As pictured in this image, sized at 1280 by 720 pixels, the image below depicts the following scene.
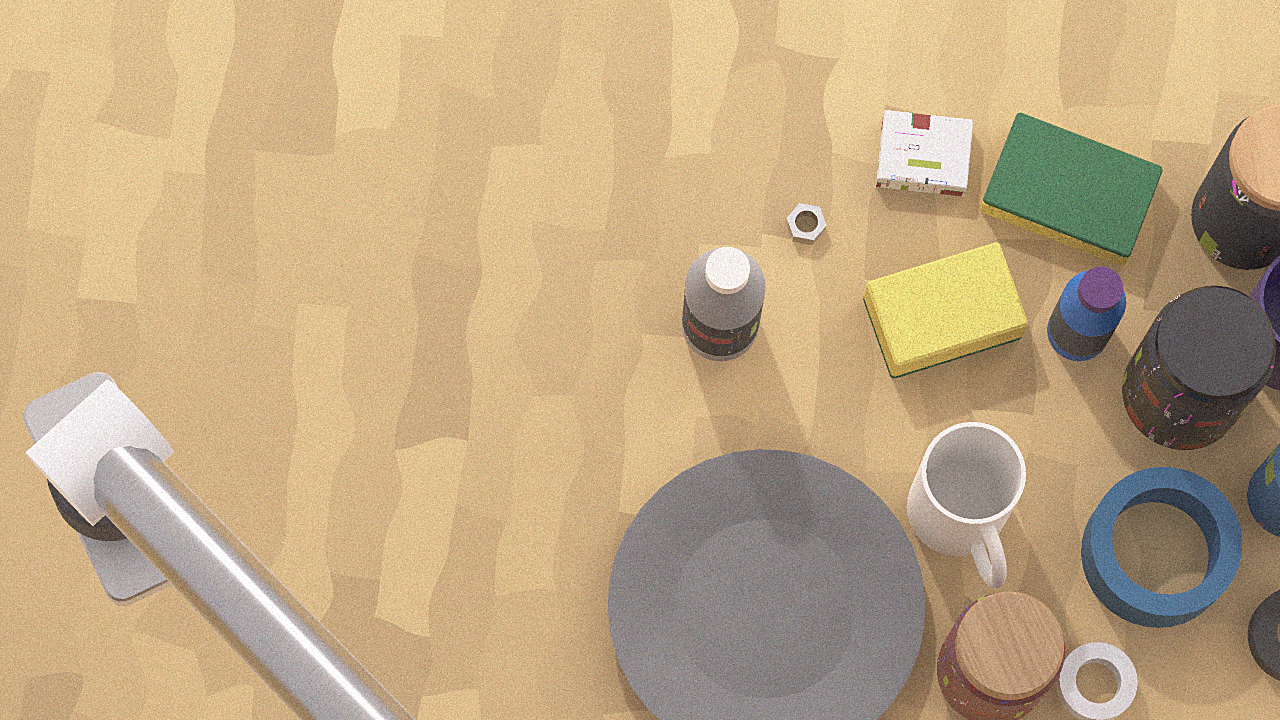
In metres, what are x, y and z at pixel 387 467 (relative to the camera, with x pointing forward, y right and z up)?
(2.384, -0.181, -0.077)

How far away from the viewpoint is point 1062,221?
240.8 centimetres

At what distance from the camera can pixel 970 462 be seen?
7.811 ft

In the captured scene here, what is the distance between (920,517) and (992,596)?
0.338ft

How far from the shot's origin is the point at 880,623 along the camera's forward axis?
2349 mm

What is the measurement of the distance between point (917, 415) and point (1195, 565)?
22.4cm

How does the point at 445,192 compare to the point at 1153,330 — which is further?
the point at 445,192

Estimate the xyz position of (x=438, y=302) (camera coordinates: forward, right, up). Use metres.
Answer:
(2.416, -0.146, 0.042)

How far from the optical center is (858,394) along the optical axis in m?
2.402

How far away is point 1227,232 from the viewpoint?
236.6 centimetres

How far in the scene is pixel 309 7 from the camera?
8.110ft

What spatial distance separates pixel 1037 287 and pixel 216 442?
0.604 meters

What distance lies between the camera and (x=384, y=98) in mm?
2455

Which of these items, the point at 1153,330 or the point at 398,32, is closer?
the point at 1153,330

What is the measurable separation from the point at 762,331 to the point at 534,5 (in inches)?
11.85

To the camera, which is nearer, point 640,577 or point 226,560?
point 226,560

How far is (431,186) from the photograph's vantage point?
2.438m

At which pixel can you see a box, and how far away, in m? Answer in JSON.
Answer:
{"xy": [924, 153], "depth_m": 2.426}
